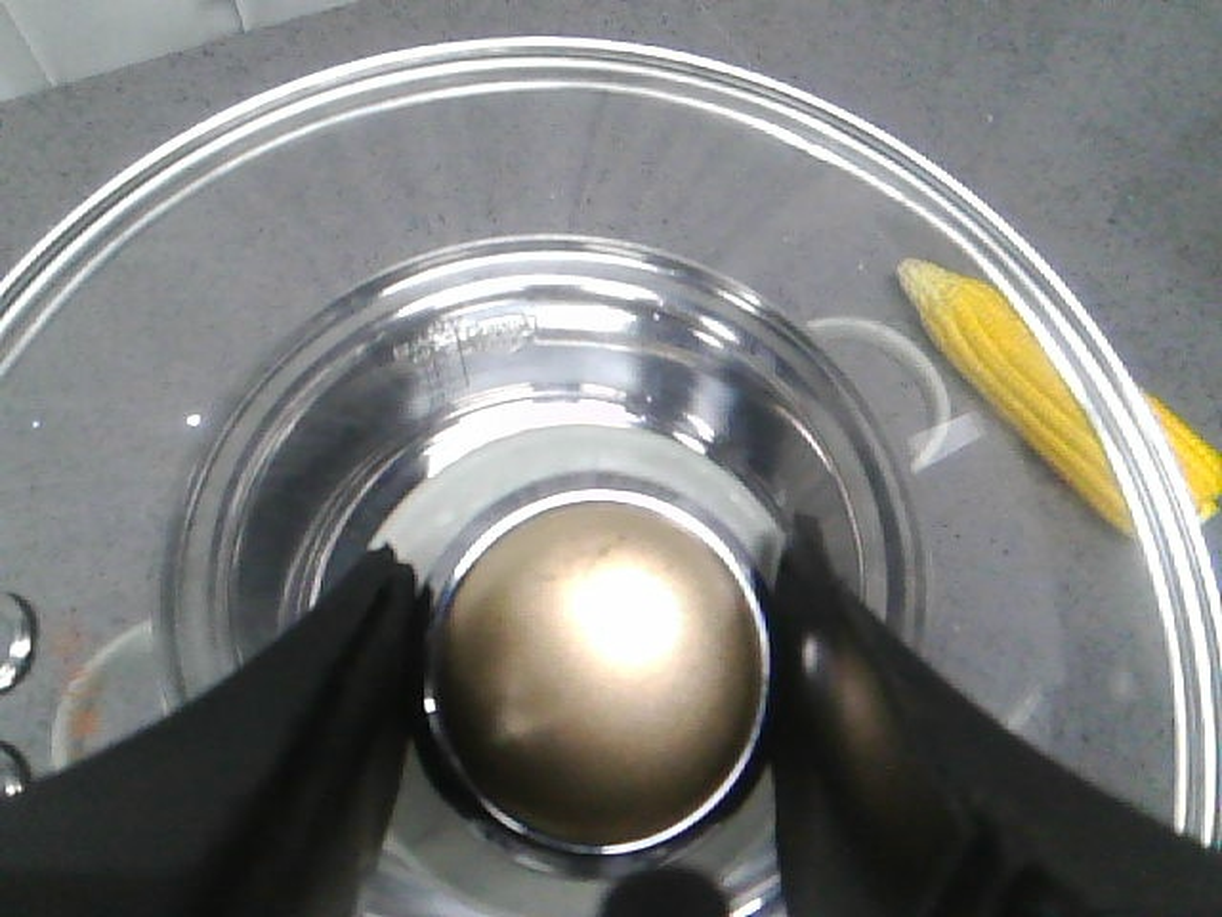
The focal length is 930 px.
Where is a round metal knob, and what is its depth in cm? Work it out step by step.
Pixel: (604, 648)
Edge pixels: (579, 847), (620, 503)
Size in the image = sqrt((620 - 579)^2 + (847 - 503)^2) = 346 px
Real size: about 3.7 cm
Depth = focal length * real size / size in the image = 930 * 3.7 / 346 = 9.9 cm
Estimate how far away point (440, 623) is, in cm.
10.8
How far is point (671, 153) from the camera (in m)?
0.566
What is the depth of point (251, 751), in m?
0.073
